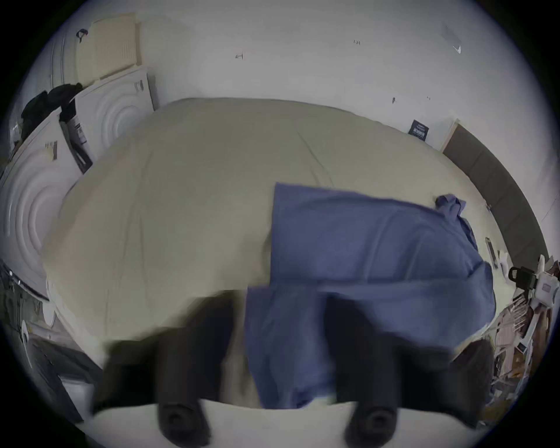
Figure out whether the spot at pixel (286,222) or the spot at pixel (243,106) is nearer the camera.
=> The spot at pixel (286,222).
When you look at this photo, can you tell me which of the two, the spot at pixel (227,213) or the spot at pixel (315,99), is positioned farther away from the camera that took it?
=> The spot at pixel (315,99).
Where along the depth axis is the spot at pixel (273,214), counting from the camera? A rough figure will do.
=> 26 centimetres.
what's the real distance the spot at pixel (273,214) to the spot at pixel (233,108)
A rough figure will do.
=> 63 centimetres.
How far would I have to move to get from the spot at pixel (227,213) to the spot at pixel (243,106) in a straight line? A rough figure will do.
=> 64 centimetres.
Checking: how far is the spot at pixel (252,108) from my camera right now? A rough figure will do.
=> 59 centimetres.
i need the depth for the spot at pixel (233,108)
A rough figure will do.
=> 59 centimetres.
